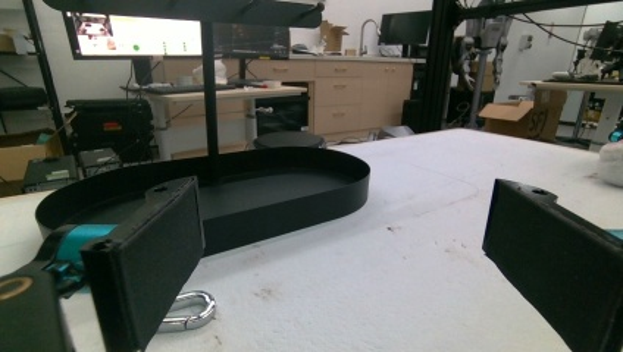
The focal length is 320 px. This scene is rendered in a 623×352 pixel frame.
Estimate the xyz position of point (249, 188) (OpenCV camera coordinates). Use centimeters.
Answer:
(-7.1, 1.4, 36.0)

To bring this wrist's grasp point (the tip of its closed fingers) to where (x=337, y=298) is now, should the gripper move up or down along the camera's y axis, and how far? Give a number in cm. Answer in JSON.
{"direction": "down", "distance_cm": 6.8}

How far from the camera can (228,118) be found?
202.0 centimetres

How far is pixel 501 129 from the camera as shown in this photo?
2.173 m

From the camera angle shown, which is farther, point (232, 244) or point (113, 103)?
point (113, 103)

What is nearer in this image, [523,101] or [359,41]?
[523,101]

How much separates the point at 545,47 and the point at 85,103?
15.190 feet

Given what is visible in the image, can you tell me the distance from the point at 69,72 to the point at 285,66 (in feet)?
5.536

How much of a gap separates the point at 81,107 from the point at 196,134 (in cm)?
105.0

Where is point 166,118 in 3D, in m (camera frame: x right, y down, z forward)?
(-0.759, -0.304, 1.667)

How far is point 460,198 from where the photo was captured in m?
0.343

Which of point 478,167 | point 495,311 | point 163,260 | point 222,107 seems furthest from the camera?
point 222,107

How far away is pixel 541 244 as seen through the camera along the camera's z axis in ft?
0.245

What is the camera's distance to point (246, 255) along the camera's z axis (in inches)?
9.34

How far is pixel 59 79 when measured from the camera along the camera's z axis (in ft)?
8.016

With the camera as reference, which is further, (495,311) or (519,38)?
(519,38)

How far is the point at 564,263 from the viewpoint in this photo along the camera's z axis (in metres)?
0.068

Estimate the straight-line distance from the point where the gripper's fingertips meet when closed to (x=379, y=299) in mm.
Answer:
111

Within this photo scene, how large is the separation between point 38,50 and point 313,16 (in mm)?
2660

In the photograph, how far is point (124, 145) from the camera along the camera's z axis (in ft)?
8.101

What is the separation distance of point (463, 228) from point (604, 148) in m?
0.268

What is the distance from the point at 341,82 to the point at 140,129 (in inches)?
71.47

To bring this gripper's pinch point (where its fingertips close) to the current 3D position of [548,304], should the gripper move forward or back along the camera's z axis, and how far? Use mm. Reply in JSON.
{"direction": "back", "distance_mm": 42}

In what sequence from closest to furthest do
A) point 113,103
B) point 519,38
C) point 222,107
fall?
point 222,107 → point 113,103 → point 519,38

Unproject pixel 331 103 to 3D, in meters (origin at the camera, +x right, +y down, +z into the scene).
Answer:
(0.191, -0.706, 3.104)

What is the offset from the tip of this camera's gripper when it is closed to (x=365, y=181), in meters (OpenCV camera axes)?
(0.042, -0.002, 0.197)

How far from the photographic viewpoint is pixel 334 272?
0.722 feet
